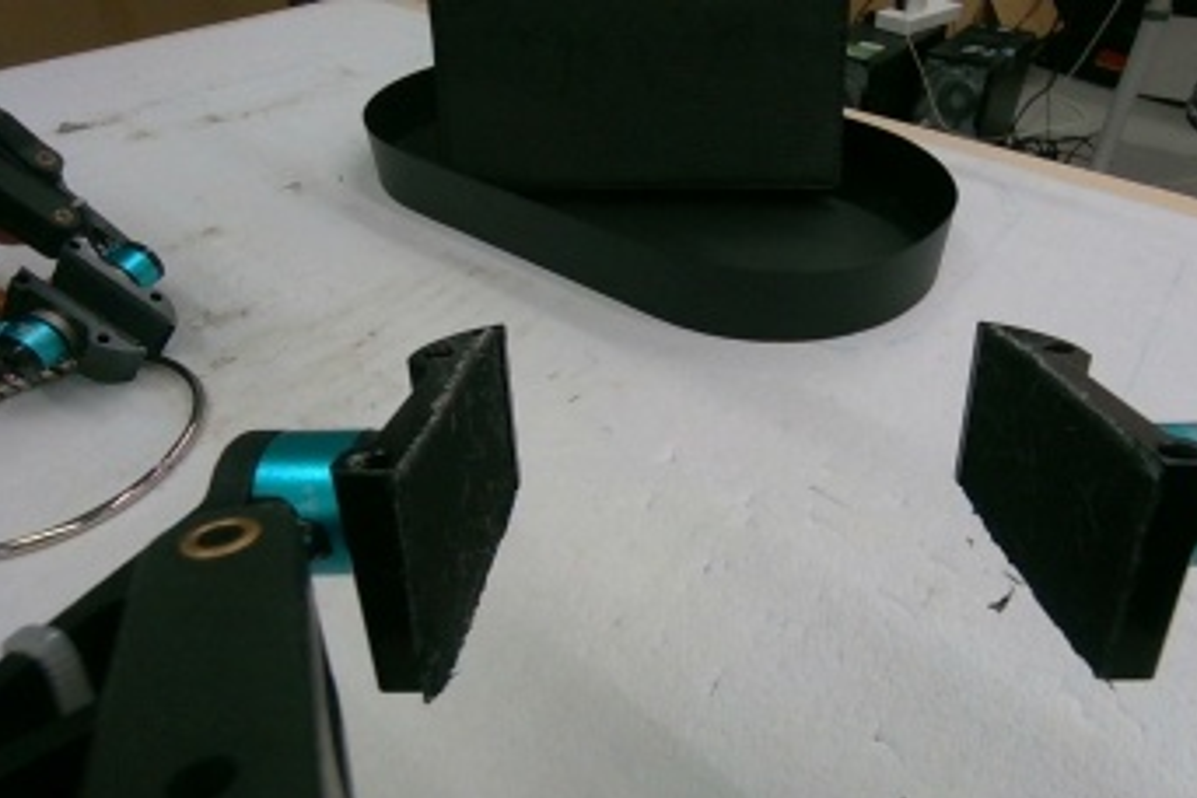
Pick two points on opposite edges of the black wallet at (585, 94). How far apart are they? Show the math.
Actual span ~ 18.2 cm
Opposite edges: (439, 94), (841, 94)
Apparent span = 841 - 439 = 402 px
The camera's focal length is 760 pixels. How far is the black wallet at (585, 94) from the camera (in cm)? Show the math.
Distance = focal length * actual span / apparent span = 760 * 18.2 / 402 = 34.4 cm
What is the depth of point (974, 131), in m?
1.654
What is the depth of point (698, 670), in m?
0.178
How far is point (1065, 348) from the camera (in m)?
0.104
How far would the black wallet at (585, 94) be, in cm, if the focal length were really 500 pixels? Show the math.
Distance = focal length * actual span / apparent span = 500 * 18.2 / 402 = 22.6 cm
